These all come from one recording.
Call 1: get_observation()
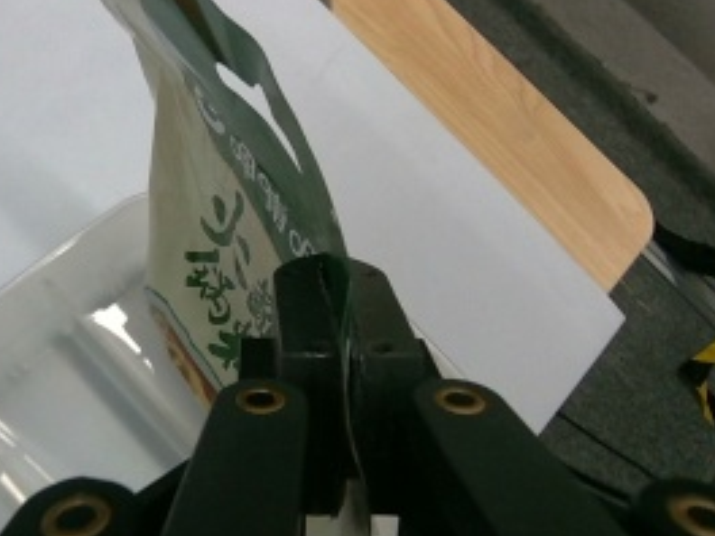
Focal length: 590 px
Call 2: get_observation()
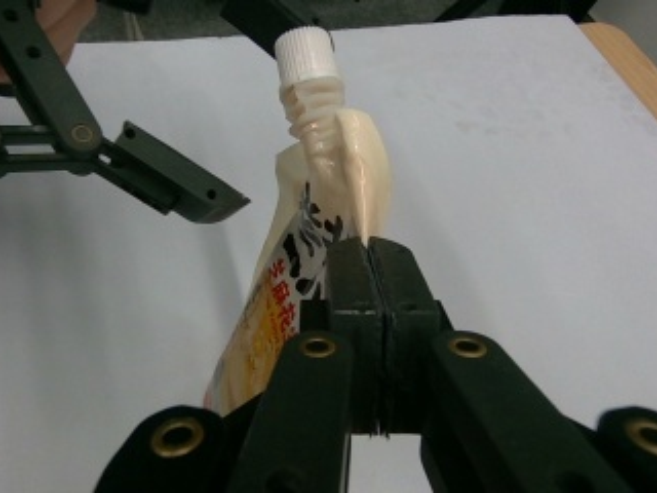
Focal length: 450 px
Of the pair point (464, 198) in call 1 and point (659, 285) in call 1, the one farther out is point (659, 285) in call 1.
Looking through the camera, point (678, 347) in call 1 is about 1.156 m away.
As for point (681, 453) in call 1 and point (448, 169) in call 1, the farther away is point (681, 453) in call 1.
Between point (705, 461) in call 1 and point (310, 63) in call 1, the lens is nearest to point (310, 63) in call 1.
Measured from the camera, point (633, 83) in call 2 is 0.414 m away.
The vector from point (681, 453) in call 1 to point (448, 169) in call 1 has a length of 0.989 m.
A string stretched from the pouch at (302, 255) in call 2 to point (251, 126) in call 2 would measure 0.200 m.
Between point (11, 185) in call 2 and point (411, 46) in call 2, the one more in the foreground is point (11, 185) in call 2.
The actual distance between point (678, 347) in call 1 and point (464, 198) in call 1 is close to 1.006 m.
